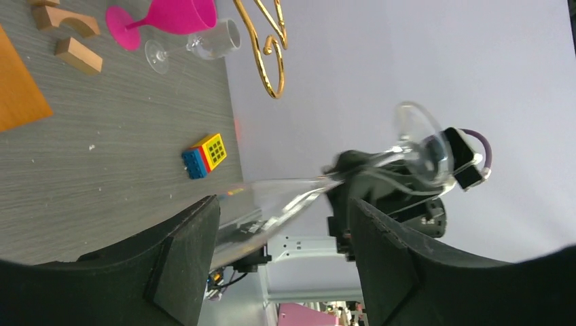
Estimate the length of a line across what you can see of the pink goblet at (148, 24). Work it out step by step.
Actual size ~ 18.3 cm
Opposite edges: (109, 30), (216, 14)
Size in the image = sqrt((216 - 109)**2 + (30 - 14)**2) = 108 px
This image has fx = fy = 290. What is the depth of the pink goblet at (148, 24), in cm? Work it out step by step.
Distance from the camera = focal length * actual size / size in the image = 290 * 18.3 / 108 = 49.1 cm
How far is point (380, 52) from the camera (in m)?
0.839
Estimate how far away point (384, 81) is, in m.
0.840
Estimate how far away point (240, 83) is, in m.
0.947
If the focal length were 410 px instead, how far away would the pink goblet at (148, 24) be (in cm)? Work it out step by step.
Distance from the camera = focal length * actual size / size in the image = 410 * 18.3 / 108 = 69.5 cm
